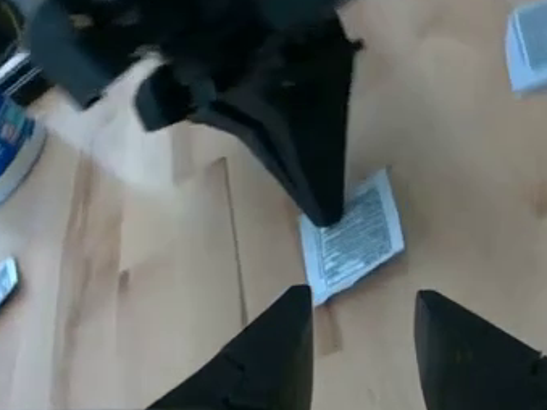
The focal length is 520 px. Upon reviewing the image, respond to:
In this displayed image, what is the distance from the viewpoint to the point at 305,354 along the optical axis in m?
0.09

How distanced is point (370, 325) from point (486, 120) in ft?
0.34

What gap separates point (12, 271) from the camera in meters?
0.40

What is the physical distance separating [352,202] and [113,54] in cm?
12.2

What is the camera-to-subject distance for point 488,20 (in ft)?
0.84

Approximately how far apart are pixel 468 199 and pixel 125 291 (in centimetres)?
20.2

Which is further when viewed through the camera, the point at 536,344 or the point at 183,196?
the point at 183,196

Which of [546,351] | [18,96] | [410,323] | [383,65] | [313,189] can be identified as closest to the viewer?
[546,351]

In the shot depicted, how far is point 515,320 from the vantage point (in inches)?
6.74

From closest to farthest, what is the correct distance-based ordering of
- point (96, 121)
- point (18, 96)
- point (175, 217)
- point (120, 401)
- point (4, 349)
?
point (120, 401), point (175, 217), point (4, 349), point (96, 121), point (18, 96)

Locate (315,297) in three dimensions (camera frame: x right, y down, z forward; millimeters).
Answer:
(19, 40, 226)

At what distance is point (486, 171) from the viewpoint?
20.9 cm

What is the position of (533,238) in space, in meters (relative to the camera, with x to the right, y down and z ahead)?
(0.095, 0.012, 0.183)

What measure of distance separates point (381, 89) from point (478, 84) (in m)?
0.05

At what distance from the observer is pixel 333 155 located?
22.9 centimetres

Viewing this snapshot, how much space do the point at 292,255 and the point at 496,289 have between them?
9.8cm

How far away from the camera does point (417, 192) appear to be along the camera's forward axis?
225 millimetres

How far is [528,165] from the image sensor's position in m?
0.20

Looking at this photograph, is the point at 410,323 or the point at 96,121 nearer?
the point at 410,323

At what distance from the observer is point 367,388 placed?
0.19 metres

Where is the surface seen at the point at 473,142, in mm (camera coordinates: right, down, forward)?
(87, -27, 221)

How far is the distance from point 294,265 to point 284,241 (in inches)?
0.66

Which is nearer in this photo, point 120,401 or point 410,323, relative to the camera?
point 410,323
